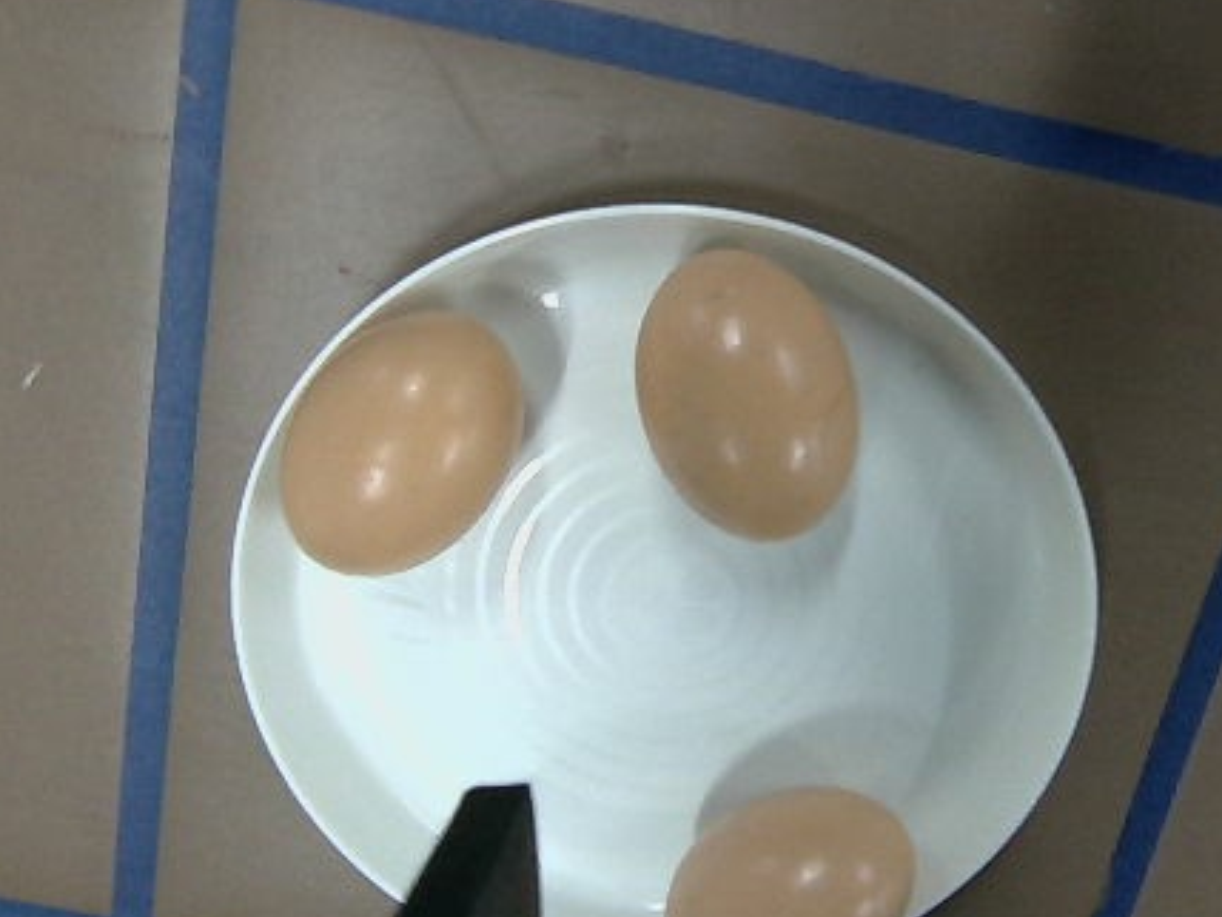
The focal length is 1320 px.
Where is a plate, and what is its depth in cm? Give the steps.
Pixel: (596, 690)
Edges: (251, 714), (1069, 466)
Size in the image = sqrt((1069 - 251)**2 + (714 - 466)**2) = 855 px
Real size ~ 18.8 cm
Distance = focal length * real size / size in the image = 1320 * 18.8 / 855 = 29.0 cm
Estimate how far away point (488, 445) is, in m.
0.263
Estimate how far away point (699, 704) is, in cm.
30.6
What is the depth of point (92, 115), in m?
0.269
